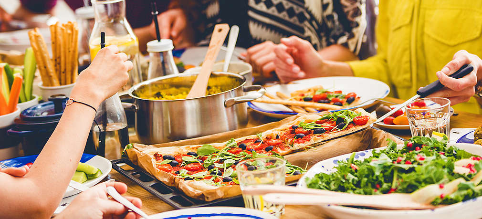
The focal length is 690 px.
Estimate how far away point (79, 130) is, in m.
1.008
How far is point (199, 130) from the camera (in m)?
1.215
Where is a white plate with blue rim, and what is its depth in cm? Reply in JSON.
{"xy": [327, 83], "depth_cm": 156.9}
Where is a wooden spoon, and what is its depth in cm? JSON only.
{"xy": [333, 198], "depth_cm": 85.3}
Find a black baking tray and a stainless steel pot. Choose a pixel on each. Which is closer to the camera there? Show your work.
Black baking tray: at (166, 190), depth ≈ 103.7 cm
Stainless steel pot: at (192, 111), depth ≈ 120.1 cm
Depths: 103.7 < 120.1
Closer to the camera: black baking tray
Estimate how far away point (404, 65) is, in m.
1.760
